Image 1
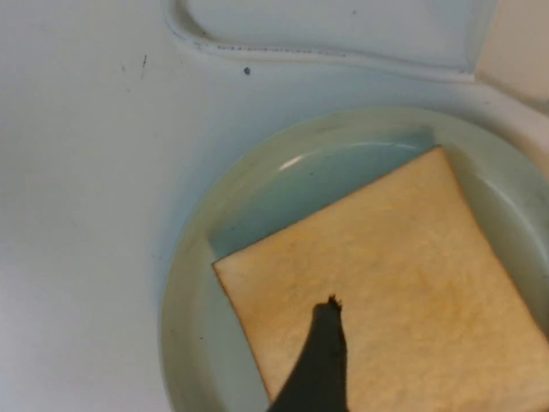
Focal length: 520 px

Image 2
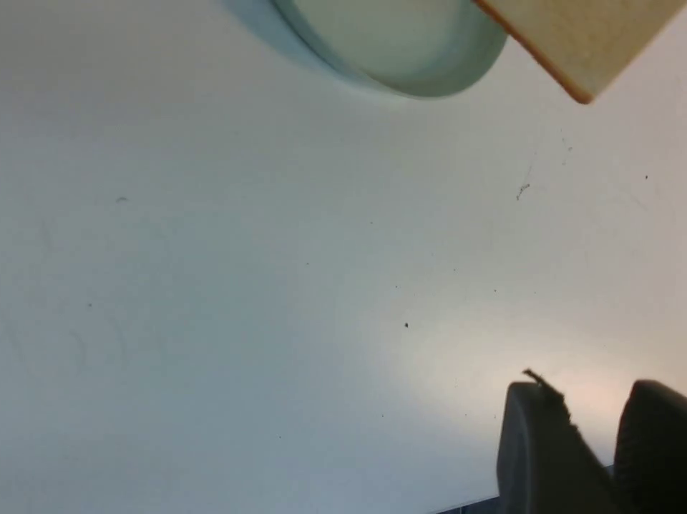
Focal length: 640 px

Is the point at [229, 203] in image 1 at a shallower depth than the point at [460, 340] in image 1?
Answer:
No.
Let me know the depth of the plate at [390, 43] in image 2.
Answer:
31.6 cm.
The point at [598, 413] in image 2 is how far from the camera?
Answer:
44.8 cm.
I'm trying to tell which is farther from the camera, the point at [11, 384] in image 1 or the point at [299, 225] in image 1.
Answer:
The point at [11, 384] in image 1.
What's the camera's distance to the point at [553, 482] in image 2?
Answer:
8.6 cm.
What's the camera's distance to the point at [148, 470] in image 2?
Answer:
23.6 cm.
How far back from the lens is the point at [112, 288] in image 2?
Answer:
22.8 cm.
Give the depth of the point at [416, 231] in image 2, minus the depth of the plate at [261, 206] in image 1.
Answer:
7.5 cm.
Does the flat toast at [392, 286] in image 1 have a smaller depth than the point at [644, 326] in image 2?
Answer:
Yes.
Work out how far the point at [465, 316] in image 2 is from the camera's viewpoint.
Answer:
35.7 cm.
